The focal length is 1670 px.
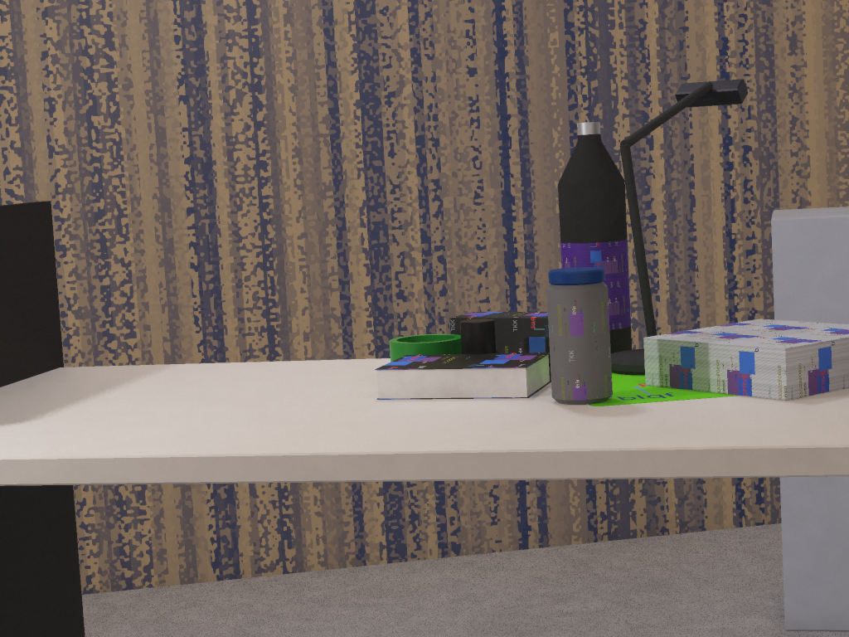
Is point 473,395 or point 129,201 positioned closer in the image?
point 473,395

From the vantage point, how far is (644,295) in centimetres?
206.3

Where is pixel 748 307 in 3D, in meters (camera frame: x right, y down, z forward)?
(0.891, -0.031, 4.606)

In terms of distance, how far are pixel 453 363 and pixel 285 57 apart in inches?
97.27

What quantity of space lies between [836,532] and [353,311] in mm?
1409

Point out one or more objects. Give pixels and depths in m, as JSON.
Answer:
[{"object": "book", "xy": [464, 376], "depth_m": 1.934}, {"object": "jar", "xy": [579, 336], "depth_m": 1.829}]

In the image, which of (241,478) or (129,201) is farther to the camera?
(129,201)

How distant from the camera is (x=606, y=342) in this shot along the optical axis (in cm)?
184.4

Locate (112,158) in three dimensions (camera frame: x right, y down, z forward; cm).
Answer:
(-79.1, -40.5, 424.3)

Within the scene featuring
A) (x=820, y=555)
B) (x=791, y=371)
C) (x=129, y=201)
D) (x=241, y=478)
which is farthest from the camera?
(x=129, y=201)

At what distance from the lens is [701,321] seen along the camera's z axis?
4583mm

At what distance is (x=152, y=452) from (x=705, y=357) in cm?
62.5

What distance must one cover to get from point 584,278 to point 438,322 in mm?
2622

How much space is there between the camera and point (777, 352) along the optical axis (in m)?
1.795

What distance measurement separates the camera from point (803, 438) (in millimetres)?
1576

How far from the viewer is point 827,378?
1.831 meters

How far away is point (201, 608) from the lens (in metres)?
4.136

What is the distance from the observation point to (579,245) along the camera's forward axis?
218.0 cm
